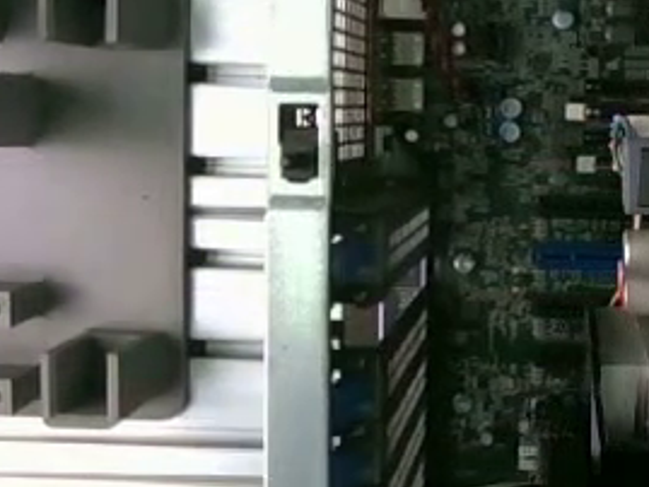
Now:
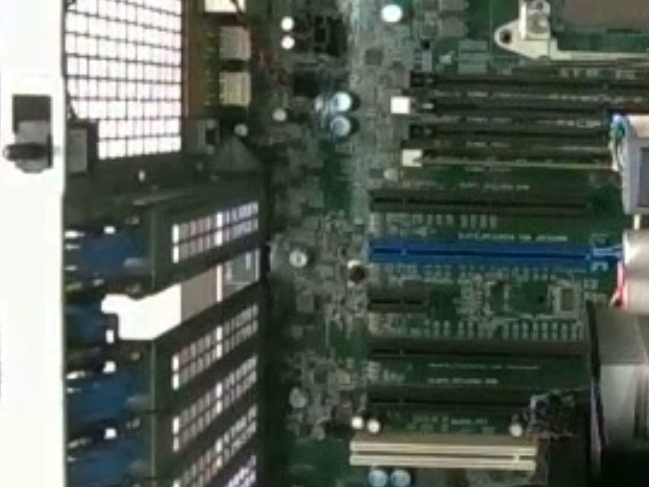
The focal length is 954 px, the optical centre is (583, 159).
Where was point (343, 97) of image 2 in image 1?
[514, 103]
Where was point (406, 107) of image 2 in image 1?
[581, 113]
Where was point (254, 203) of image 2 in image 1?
[426, 209]
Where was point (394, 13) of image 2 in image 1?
[565, 19]
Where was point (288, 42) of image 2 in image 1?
[459, 48]
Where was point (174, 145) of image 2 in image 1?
[360, 151]
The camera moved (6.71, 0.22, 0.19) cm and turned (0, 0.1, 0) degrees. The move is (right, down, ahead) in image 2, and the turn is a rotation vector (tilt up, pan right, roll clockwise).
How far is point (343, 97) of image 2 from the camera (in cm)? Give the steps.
In image 1: (514, 103)
Lens distortion: small
With the camera's turn undone = (514, 103) rotated by (0, -0.1, 0) degrees = (512, 103)
Shift in x = 512 - 343 = 169 px
Pixels from centre = 512 - 583 = -71 px
Depth = (focal length * move right - pixels from centre * move ahead) / shift = (954 * 6.71 - (-71) * 0.19) / 169 = (6401.34 - (-13.49)) / 169 = 6414.83 / 169 = 38.0 cm
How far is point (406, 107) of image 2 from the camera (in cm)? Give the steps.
In image 1: (581, 113)
Lens distortion: small
With the camera's turn undone = (581, 113) rotated by (0, -0.1, 0) degrees = (579, 113)
Shift in x = 579 - 406 = 173 px
Pixels from centre = 579 - 583 = -4 px
Depth = (focal length * move right - pixels from centre * move ahead) / shift = (954 * 6.71 - (-4) * 0.19) / 173 = (6401.34 - (-0.76)) / 173 = 6402.1 / 173 = 37.0 cm
